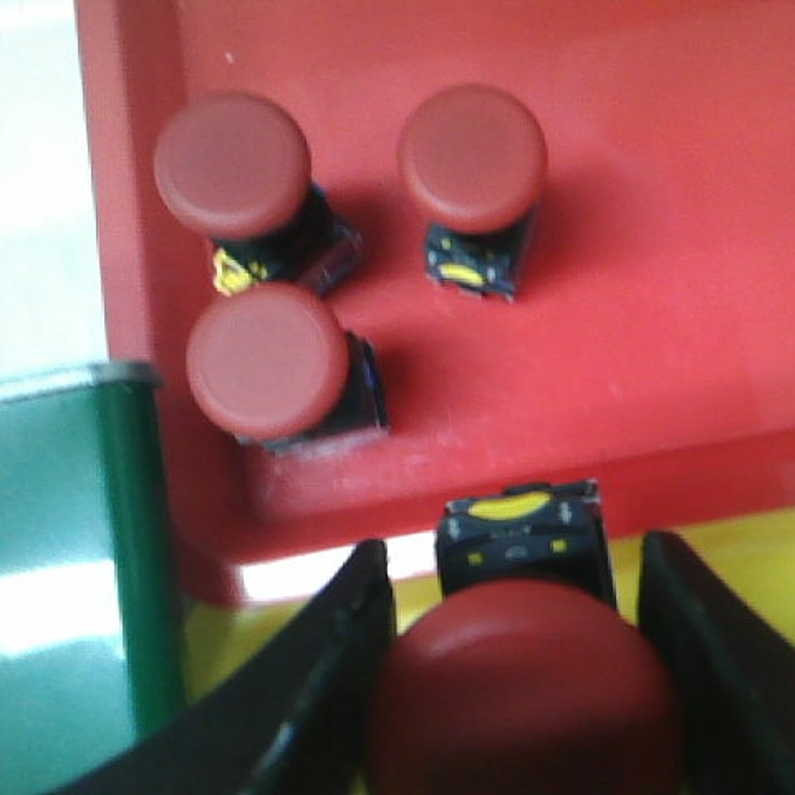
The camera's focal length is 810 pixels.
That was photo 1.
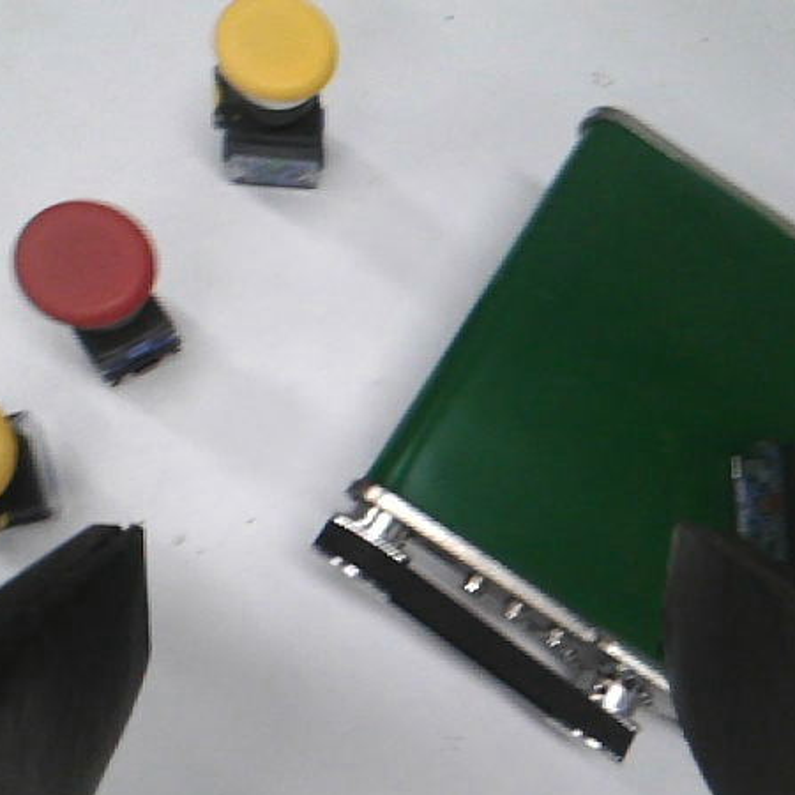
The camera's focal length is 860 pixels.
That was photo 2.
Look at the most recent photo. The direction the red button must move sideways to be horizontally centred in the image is right.
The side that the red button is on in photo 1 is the left.
